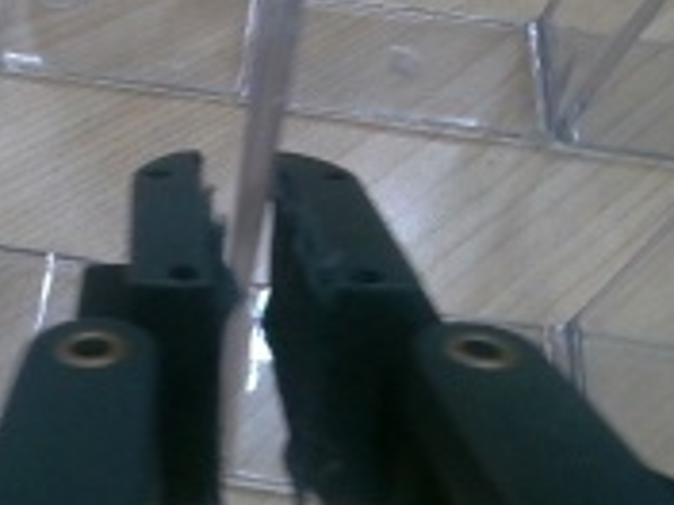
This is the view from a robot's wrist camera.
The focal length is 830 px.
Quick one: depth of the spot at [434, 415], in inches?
It's 2.9 inches away.
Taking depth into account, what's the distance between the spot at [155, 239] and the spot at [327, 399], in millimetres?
Roughly 25 millimetres in a straight line.
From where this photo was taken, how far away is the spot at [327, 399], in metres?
It's 0.085 metres away.
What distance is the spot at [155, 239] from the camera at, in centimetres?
8.9 centimetres, roughly.
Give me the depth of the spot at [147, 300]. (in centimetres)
About 8.1 centimetres.
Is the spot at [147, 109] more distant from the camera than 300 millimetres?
no
